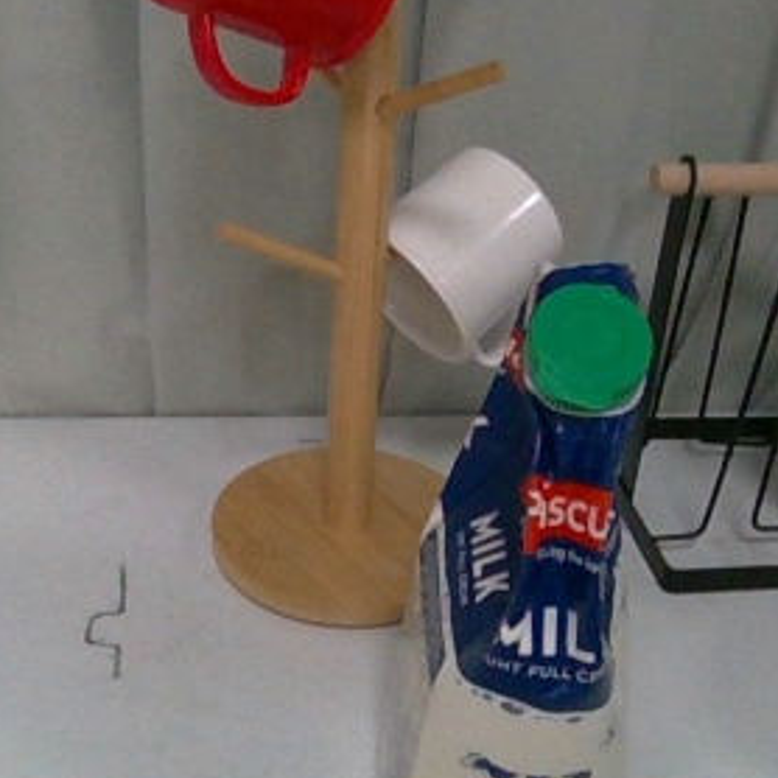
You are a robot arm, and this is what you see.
Which way, left or right, would the green cap seen at (x=586, y=354) travel in the picture if someone kicked it straight at the wooden mug tree? left
If the photo were rotated 90 degrees clockwise, would the green cap seen at (x=586, y=354) appear above or below the wooden mug tree? below
If the camera fired its flash, would the green cap seen at (x=586, y=354) catch less of that light than the wooden mug tree? no
